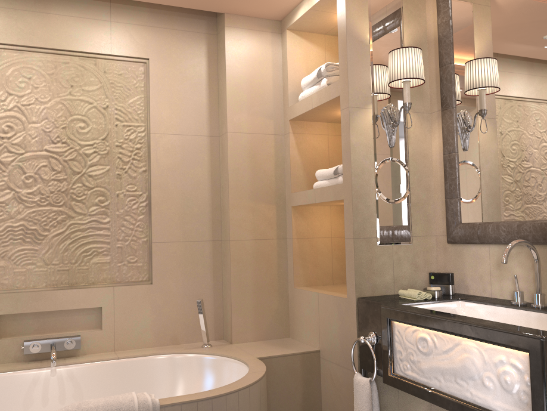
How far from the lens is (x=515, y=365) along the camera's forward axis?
1.65m

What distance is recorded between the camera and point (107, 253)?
9.80ft

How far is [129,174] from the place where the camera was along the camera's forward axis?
3.06m

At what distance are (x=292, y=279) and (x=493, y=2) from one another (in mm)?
1800

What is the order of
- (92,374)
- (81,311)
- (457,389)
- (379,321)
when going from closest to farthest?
(457,389) < (379,321) < (92,374) < (81,311)

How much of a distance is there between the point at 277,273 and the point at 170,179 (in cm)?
85

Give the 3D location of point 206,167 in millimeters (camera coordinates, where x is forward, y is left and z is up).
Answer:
(3220, 409, 229)

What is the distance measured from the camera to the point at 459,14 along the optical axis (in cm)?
255

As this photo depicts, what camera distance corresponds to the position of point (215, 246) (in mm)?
3214

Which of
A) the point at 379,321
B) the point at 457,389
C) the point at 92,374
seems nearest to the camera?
the point at 457,389

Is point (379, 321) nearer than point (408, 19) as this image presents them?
Yes

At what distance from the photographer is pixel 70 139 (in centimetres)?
294

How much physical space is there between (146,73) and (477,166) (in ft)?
6.29

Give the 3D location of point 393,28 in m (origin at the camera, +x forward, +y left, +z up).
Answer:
(2.71, -0.61, 0.90)

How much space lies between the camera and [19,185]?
111 inches

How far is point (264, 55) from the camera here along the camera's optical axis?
3253 mm

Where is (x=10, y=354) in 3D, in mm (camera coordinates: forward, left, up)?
(2739, 1367, -774)

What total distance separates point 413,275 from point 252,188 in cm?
107

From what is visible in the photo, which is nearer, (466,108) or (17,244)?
(466,108)

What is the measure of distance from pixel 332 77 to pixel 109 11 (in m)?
1.35

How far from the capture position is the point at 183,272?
10.3 ft

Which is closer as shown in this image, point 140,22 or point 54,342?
point 54,342

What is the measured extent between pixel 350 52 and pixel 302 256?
123 centimetres
